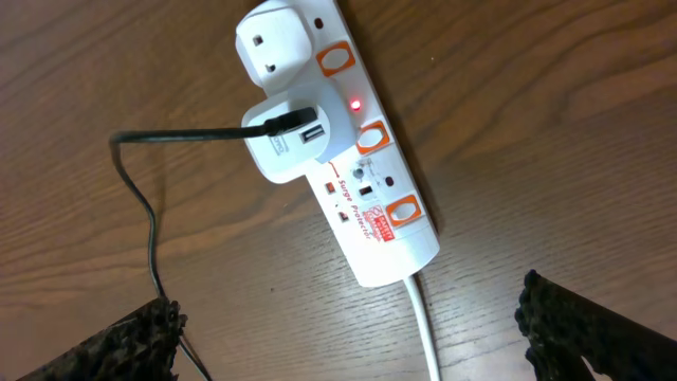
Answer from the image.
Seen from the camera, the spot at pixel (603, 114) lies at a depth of 21 centimeters.
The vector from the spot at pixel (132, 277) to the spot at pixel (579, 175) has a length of 40 centimeters.
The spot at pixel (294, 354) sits 33 centimeters from the camera.
